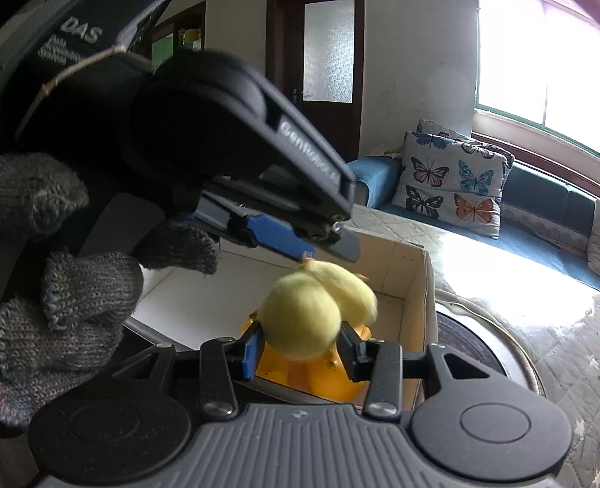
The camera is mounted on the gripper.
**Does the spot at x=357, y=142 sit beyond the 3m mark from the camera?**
no

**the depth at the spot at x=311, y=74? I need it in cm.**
approx. 208.9cm

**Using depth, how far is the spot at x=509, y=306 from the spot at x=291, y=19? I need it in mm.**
approx. 2622mm

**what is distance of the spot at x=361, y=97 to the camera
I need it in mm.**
approx. 1686mm

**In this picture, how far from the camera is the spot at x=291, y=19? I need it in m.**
approx. 1.753m

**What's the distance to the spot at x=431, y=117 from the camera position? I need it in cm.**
approx. 148.1cm

